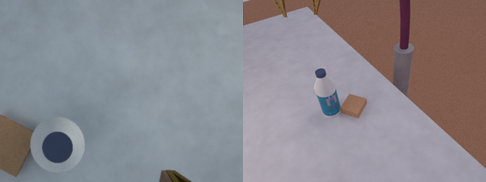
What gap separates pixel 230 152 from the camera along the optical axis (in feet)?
1.619

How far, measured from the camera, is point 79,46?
18.17 inches

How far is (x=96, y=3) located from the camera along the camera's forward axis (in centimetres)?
48.0

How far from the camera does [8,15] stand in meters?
0.440

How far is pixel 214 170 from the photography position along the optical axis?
1.584ft

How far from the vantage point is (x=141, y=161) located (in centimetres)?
45.8

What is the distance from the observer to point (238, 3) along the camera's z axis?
0.540 metres

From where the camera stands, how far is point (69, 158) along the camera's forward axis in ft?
0.938

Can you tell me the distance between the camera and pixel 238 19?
0.535 metres
